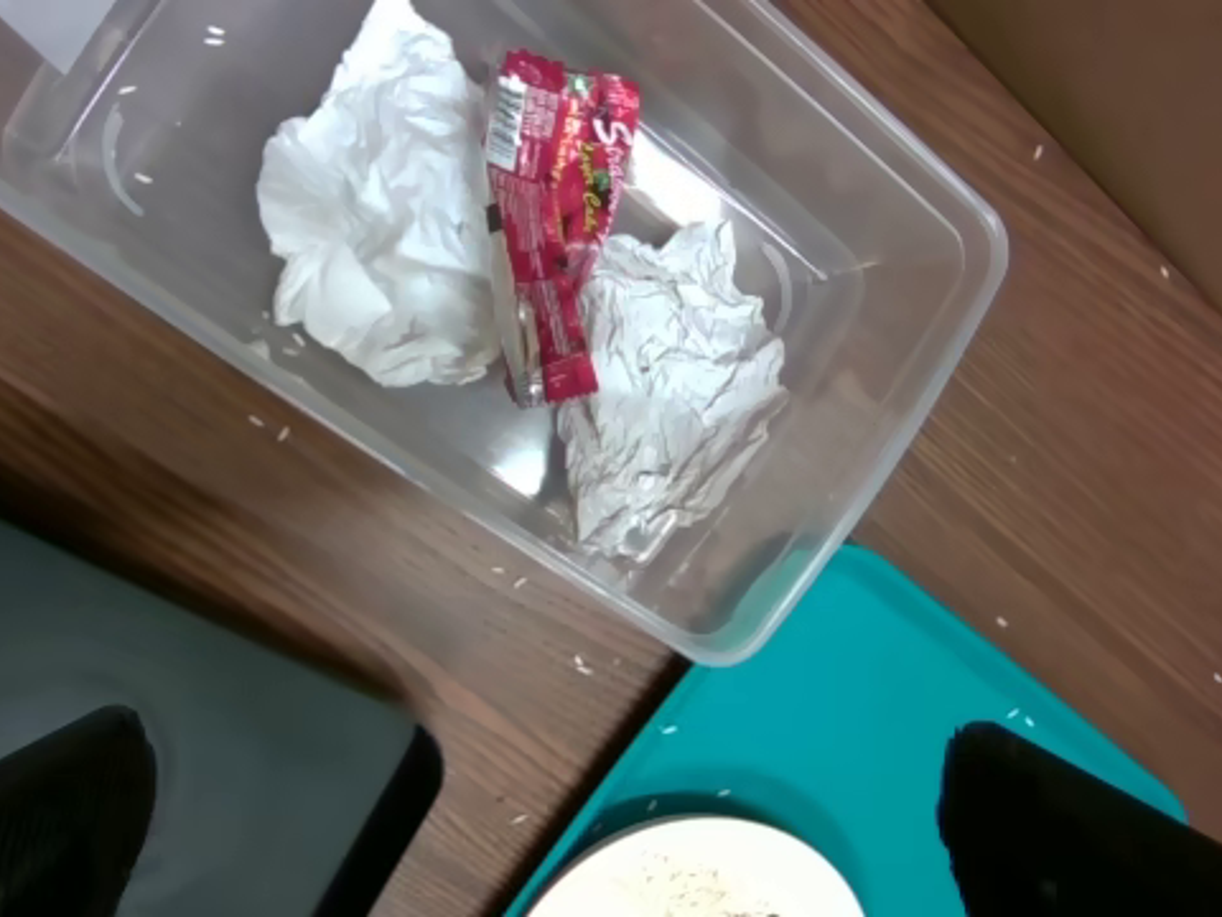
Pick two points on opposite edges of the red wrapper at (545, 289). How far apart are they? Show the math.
Real size ≈ 13.4 cm
Opposite edges: (533, 407), (568, 72)
Size in the image = √((568 − 533)² + (407 − 72)²) = 337 px
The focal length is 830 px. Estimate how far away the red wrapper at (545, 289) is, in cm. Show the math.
Depth = focal length × real size / size in the image = 830 × 13.4 / 337 = 33.0 cm
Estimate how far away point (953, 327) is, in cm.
28.8
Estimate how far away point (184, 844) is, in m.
0.347
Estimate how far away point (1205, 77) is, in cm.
32.7
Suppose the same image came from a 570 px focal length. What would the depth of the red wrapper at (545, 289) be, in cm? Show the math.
Depth = focal length × real size / size in the image = 570 × 13.4 / 337 = 22.7 cm
